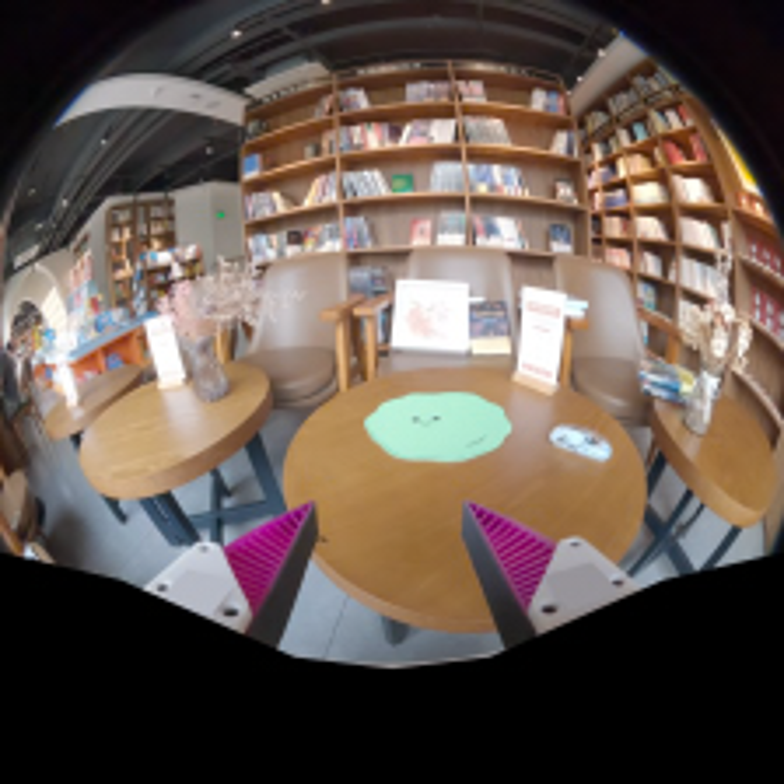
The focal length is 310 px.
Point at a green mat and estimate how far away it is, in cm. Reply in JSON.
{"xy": [439, 425], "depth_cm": 52.3}
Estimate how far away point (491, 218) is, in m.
1.74
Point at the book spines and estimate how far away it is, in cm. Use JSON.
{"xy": [414, 134], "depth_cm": 153.2}
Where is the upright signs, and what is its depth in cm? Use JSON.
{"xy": [435, 316], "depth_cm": 117.4}
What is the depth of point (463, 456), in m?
0.44
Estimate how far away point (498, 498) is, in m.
0.36
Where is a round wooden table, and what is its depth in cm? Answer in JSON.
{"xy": [351, 519], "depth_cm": 34.5}
